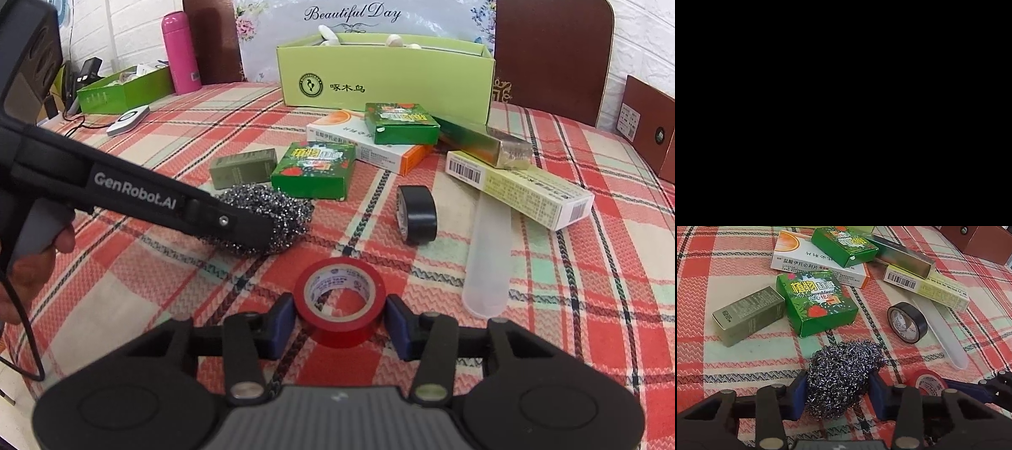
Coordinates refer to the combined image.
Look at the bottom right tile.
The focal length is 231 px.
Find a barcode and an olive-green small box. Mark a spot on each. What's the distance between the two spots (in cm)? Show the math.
Barcode: at (900, 278), depth ~ 28.9 cm
Olive-green small box: at (749, 314), depth ~ 17.4 cm
Difference across the image ~ 15.8 cm
Depth difference = 28.9 - 17.4 = 11.5 cm
Distance = sqrt(difference across the image**2 + depth difference**2) = sqrt(15.8**2 + 11.5**2) = 19.5 cm
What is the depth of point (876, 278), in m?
0.30
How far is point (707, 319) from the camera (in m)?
0.18
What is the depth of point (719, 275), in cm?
22.0
